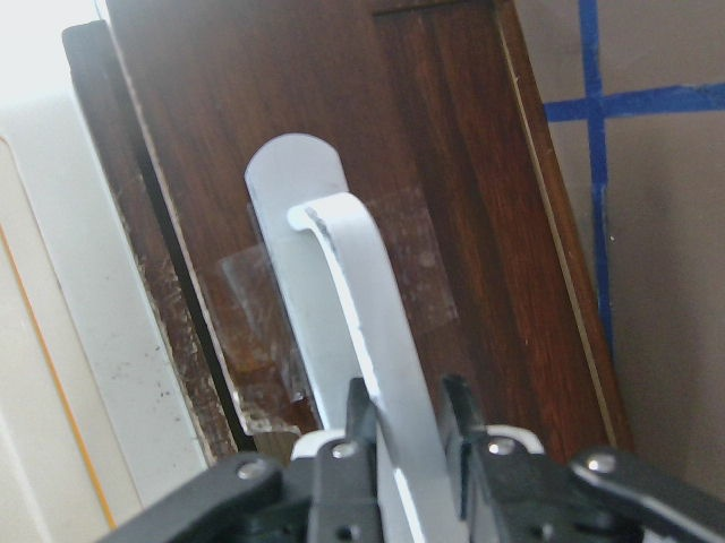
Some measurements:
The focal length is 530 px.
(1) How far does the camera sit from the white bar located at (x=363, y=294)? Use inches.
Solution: 5.2 in
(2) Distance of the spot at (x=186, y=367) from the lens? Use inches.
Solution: 8.1 in
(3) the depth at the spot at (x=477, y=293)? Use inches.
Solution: 10.0 in
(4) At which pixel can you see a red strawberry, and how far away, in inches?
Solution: Can't see any red strawberry
